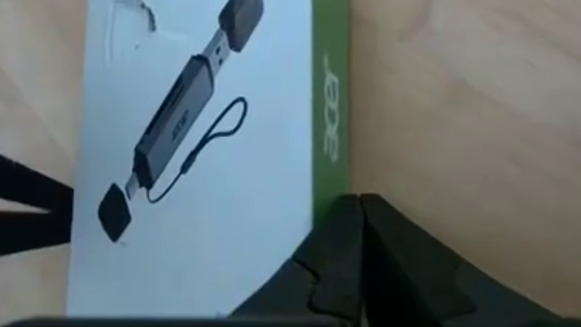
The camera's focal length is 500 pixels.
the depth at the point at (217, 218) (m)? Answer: 0.108 meters
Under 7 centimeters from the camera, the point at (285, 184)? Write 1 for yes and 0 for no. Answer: 0
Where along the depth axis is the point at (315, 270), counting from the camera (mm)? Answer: 71 millimeters
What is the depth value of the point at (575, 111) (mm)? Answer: 82 millimeters
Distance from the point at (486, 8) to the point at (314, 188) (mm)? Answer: 47 millimeters
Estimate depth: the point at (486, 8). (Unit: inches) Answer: 3.6 inches
